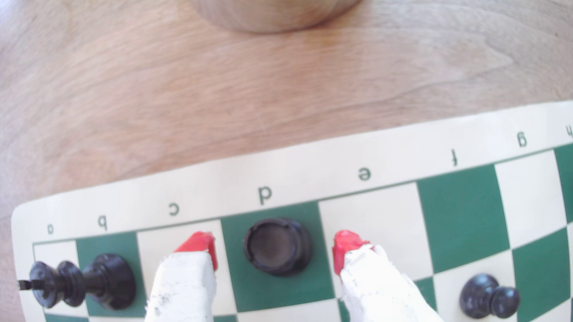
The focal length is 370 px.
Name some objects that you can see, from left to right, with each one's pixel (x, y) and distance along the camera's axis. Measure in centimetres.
black chess pawn: [109, 280]; 12.2 cm
black chess pawn: [278, 247]; 10.5 cm
green and white chessboard: [448, 202]; 13.3 cm
black chess pawn: [482, 296]; 11.3 cm

